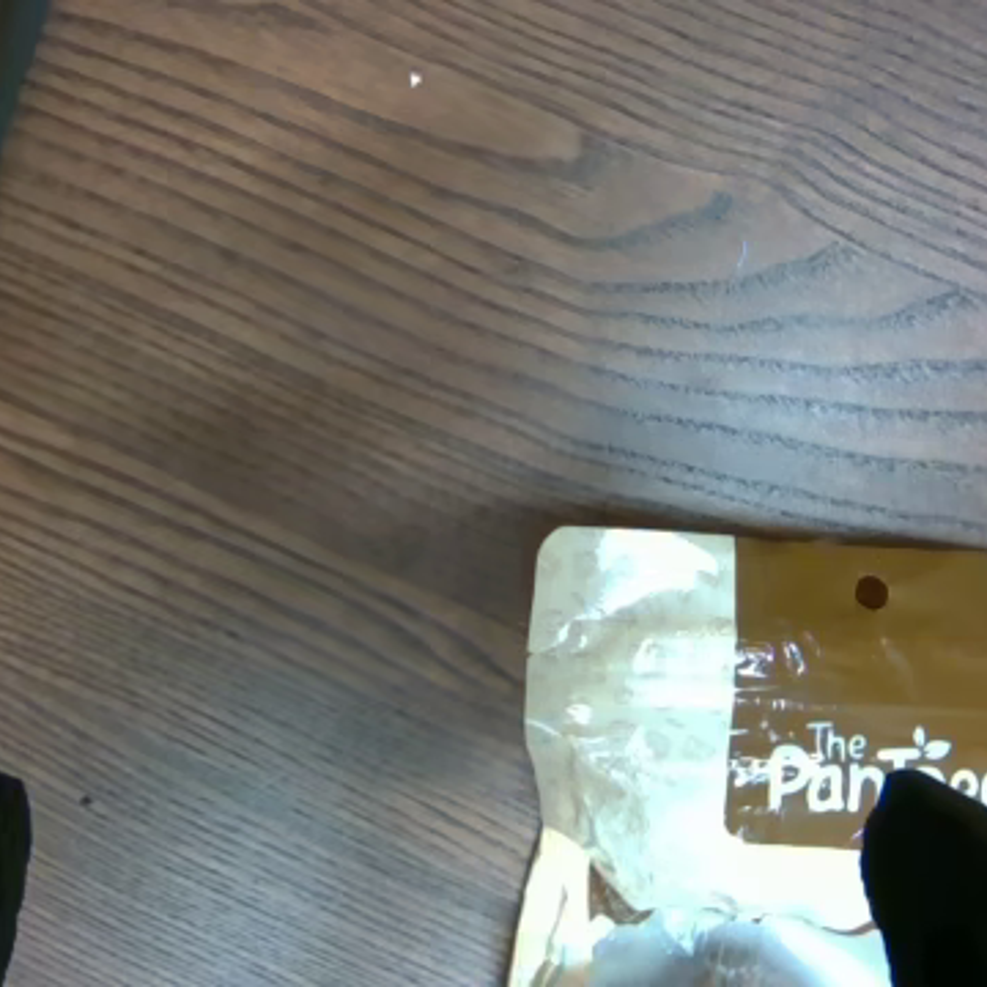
Q1. Test item: indicate whether the brown snack bag @ x=763, y=670 is located left or right of the gripper.
A1. right

Q2. how far do I still have to push forward to be even with the brown snack bag @ x=763, y=670
I need it in inches. Roughly is fine. Leave out the unit.
A2. 3

